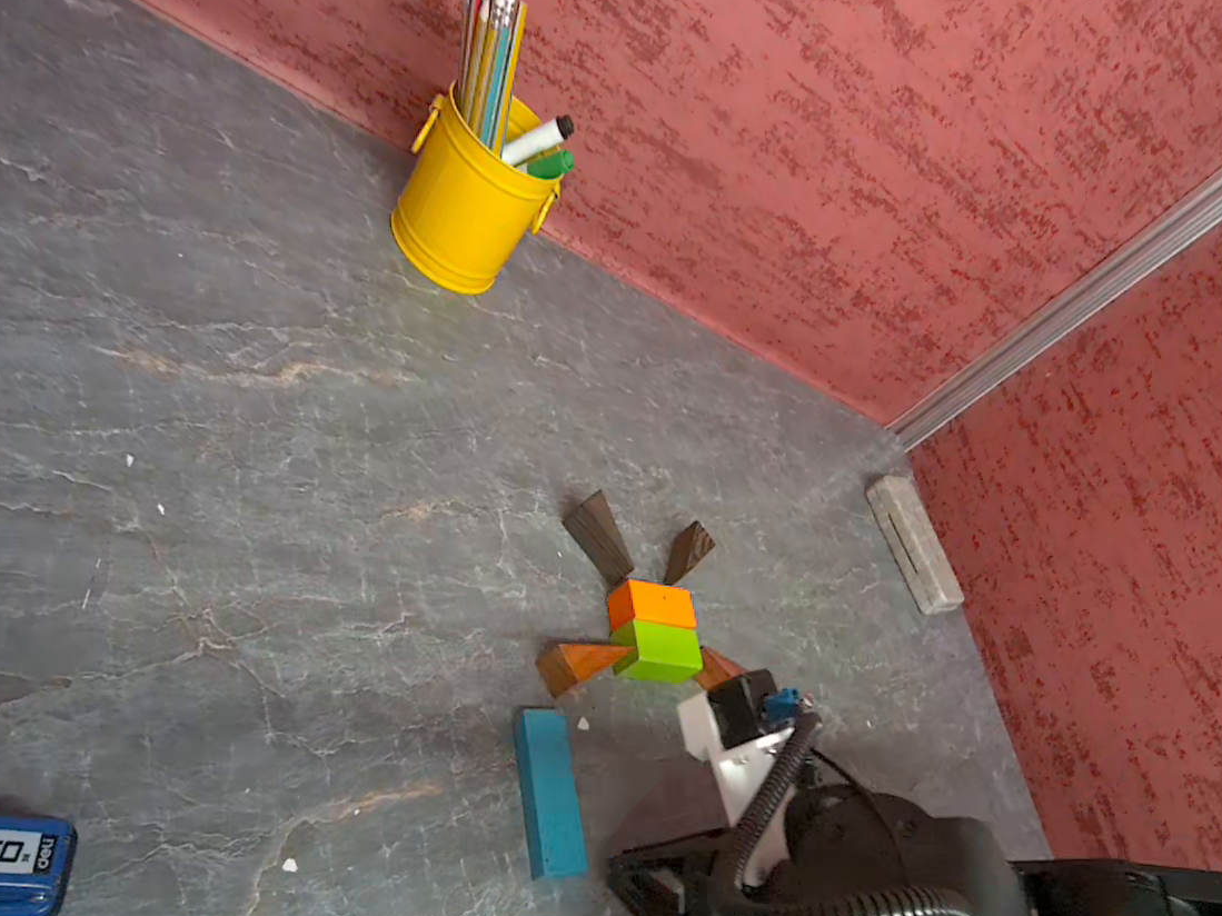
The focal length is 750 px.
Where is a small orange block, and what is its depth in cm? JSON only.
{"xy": [658, 604], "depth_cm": 55.0}
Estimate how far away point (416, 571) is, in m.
0.47
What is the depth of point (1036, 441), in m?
0.97
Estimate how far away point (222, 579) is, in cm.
38.9
